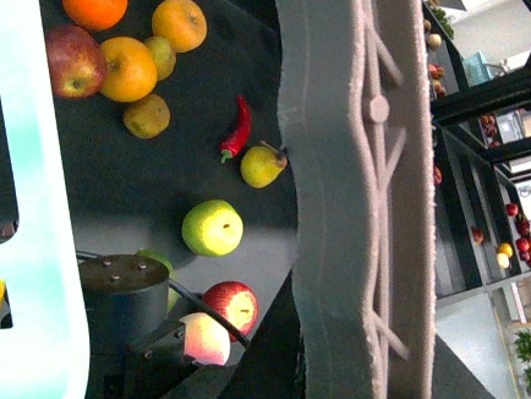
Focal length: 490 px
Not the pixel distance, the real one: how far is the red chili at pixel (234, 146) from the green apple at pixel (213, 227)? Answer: 17.6 centimetres
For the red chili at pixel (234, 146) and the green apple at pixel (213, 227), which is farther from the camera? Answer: The red chili
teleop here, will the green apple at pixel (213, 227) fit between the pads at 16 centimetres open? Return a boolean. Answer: True
